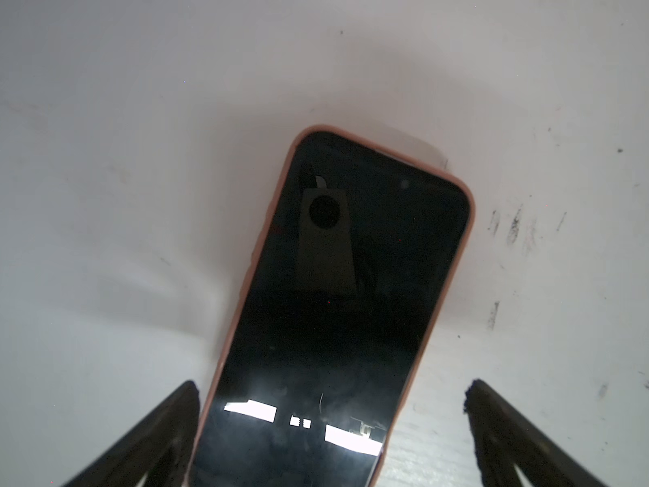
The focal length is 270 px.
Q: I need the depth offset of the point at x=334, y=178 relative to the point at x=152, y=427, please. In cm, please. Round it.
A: ~3cm
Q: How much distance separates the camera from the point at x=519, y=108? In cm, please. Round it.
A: ~11cm
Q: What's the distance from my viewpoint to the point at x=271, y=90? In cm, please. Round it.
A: ~11cm
